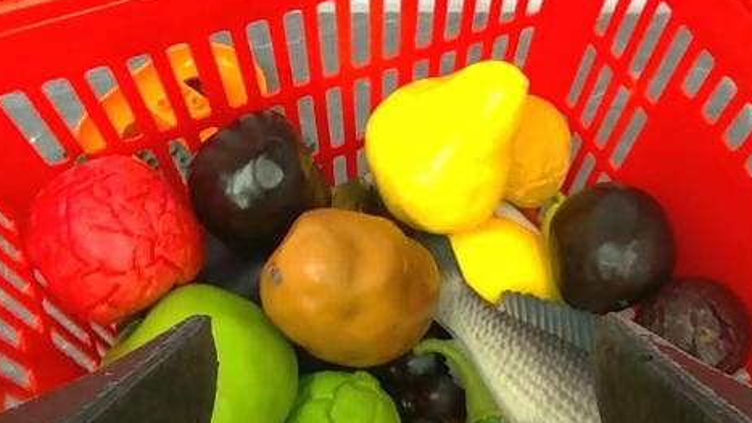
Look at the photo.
(1) Want the green apple closer to the image centre? Push it from which side, left or right?
Solution: Left.
(2) Which would survive longer if the image were gradually cropped from the left: the grey fish or the green apple?
Solution: The grey fish.
(3) If you numbered the grey fish and the brown fruit seen at (350, 285) from left to right, which would get number 1: the grey fish or the brown fruit seen at (350, 285)?
Solution: The brown fruit.
(4) Calling sorted(objects, key=lambda o: o.y) on pixel coordinates with y pointing down, which is first, the yellow pear or the grey fish?
Solution: The yellow pear.
